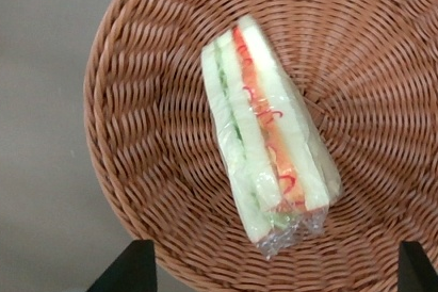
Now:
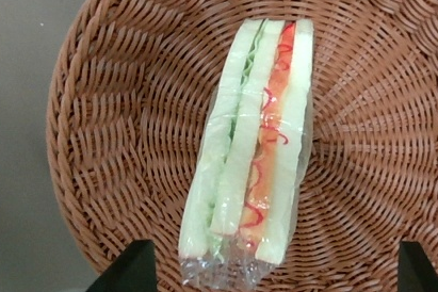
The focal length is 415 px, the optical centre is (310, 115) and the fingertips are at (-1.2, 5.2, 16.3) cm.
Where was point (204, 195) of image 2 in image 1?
[243, 190]
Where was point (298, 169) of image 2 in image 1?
[304, 128]
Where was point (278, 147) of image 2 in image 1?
[277, 122]
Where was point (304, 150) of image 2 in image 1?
[298, 112]
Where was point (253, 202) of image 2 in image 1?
[282, 172]
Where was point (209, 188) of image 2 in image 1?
[243, 182]
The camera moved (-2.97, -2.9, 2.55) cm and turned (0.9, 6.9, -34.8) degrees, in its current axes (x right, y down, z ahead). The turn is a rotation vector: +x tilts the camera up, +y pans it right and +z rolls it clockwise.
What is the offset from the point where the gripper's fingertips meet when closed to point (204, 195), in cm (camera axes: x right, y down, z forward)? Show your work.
Match in image 1: (243, 190)
Lens distortion: small
Without the rotation = (243, 190) rotated by (-0.9, -6.9, 34.8) degrees = (159, 130)
Disparity in y = 130 - 195 = -65 px
Pixels from centre = 130 - 115 = 15 px
Depth = (focal length * move down - pixels from centre * move ahead) / disparity = (415 * (-2.9) - 15 * 2.55) / (-65) = (-1203.5 - 38.25) / (-65) = -1241.75 / (-65) = 19.1 cm
Right of the camera = (x - centre x) * depth / focal length = (204 - 310) * 19.1 / 415 = -4.9 cm
Down from the camera = (y - centre y) * depth / focal length = (195 - 115) * 19.1 / 415 = 3.7 cm
Offset = (right, down, depth) - fingertips = (-4.9, 3.7, 19.1) - (-1.2, 5.2, 16.3) = (-3.7, -1.5, 2.8) cm
Is that point where the fingertips would close? no
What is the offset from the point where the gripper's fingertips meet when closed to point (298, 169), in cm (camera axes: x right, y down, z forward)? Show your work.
Match in image 1: (304, 128)
Lens distortion: small
Without the rotation = (304, 128) rotated by (-0.9, -6.9, 34.8) degrees = (248, 114)
Disparity in y = 114 - 169 = -55 px
Pixels from centre = 114 - 115 = -1 px
Depth = (focal length * move down - pixels from centre * move ahead) / disparity = (415 * (-2.9) - (-1) * 2.55) / (-55) = (-1203.5 - (-2.55)) / (-55) = -1200.95 / (-55) = 21.8 cm
Right of the camera = (x - centre x) * depth / focal length = (298 - 310) * 21.8 / 415 = -0.6 cm
Down from the camera = (y - centre y) * depth / focal length = (169 - 115) * 21.8 / 415 = 2.8 cm
Offset = (right, down, depth) - fingertips = (-0.6, 2.8, 21.8) - (-1.2, 5.2, 16.3) = (0.6, -2.4, 5.5) cm
Is that point where the fingertips would close? no
